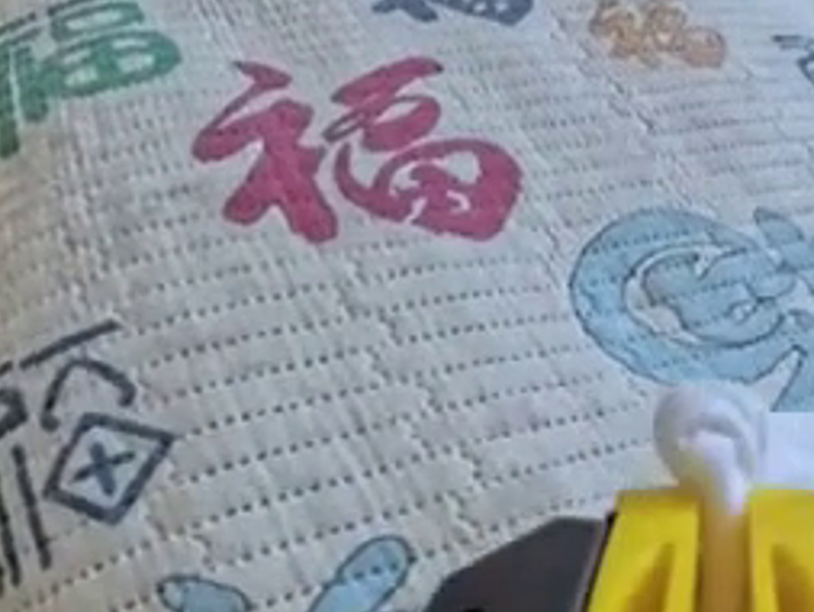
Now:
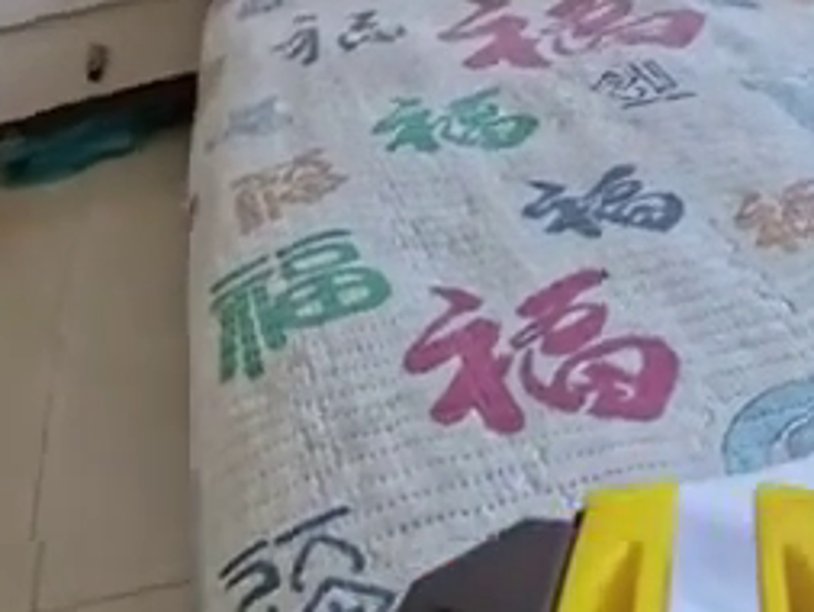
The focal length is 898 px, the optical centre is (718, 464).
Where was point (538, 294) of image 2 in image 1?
[360, 80]
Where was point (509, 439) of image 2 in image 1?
[319, 248]
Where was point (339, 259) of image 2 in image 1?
[122, 20]
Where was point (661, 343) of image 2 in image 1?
[501, 150]
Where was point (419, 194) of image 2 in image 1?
out of view
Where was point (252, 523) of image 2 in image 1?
out of view
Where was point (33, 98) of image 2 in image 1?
out of view
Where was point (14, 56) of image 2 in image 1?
out of view
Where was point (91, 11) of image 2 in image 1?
out of view
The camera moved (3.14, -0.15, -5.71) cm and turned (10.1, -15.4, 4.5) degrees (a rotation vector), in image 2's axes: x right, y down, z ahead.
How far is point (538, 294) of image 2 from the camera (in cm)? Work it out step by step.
Same point in image 1: (360, 80)
Lens distortion: too large to triangulate
Depth ≈ 47.1 cm
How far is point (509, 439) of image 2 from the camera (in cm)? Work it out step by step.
Same point in image 1: (319, 248)
Lens distortion: too large to triangulate
Depth ≈ 39.1 cm
